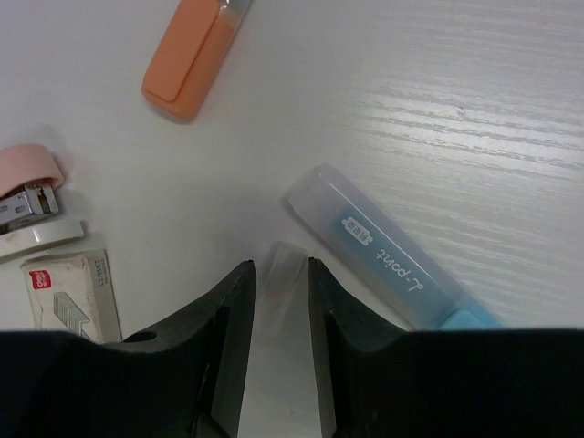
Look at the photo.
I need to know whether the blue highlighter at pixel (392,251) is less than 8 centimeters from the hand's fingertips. yes
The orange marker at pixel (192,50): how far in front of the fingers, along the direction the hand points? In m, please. ~0.051 meters
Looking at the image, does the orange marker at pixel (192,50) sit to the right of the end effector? no
